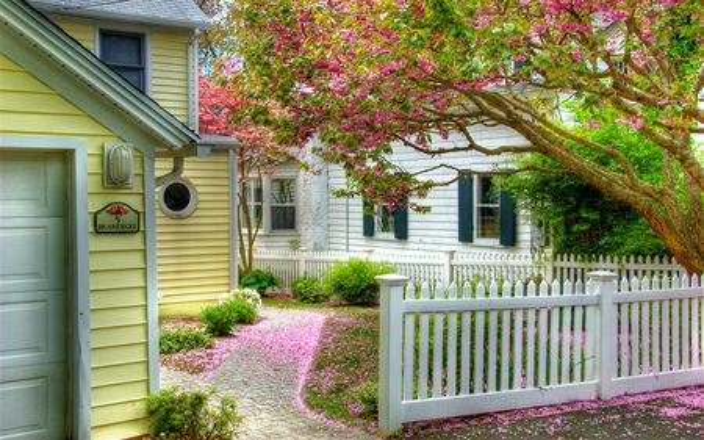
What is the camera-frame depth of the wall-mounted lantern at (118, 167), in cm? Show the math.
Edges: (118, 142), (118, 188)
Real span parallel to the image plane ≈ 37.2 cm
Span in pixels = 188 - 142 = 46 px
Focal length ≈ 680 px
Distance from the camera = focal length × real span / span in pixels = 680 × 37.2 / 46 = 549.9 cm
